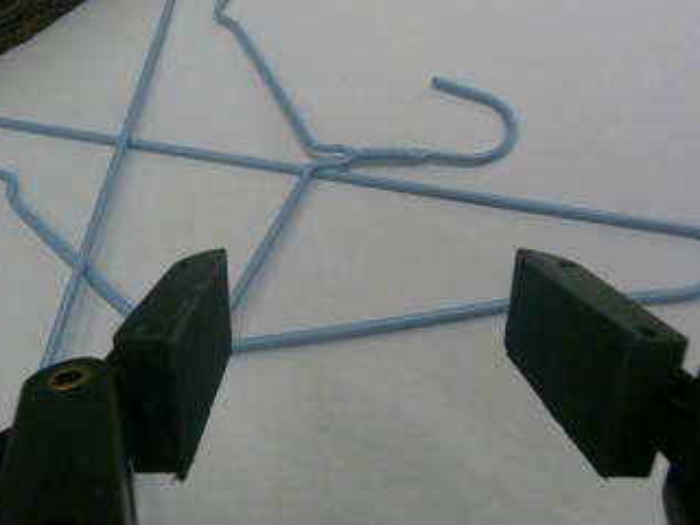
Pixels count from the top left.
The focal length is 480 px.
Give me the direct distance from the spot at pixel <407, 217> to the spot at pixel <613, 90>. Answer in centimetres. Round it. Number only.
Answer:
13
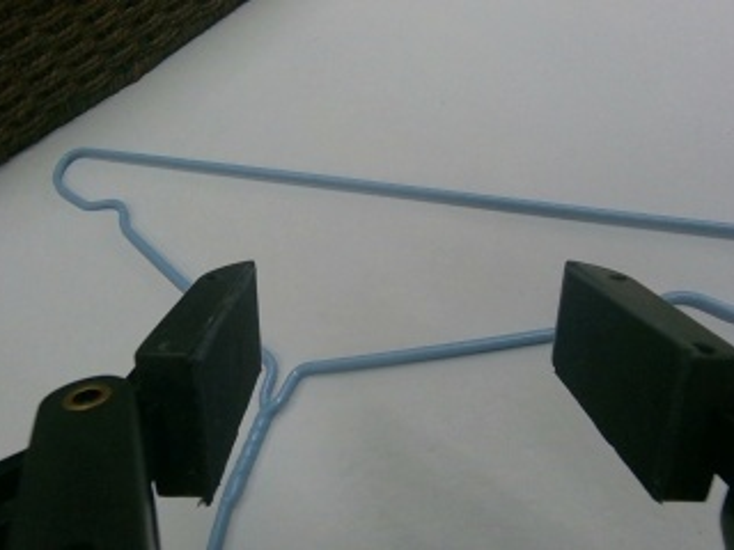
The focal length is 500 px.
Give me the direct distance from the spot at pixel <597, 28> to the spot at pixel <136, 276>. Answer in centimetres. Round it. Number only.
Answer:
29
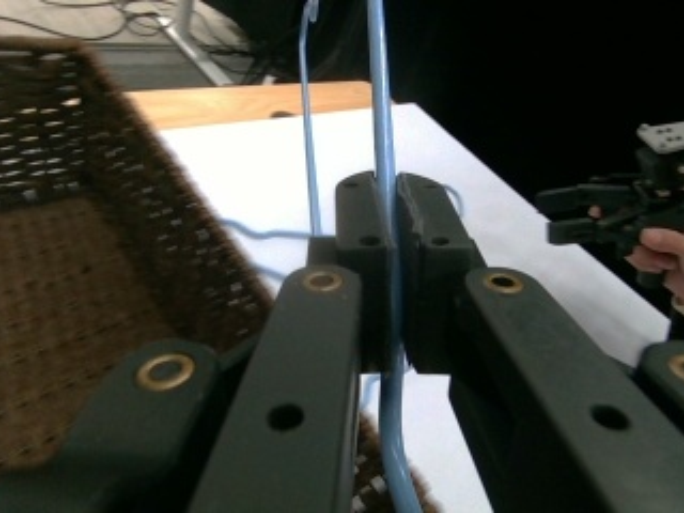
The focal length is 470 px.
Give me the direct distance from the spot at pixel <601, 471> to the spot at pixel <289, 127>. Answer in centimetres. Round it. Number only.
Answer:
56
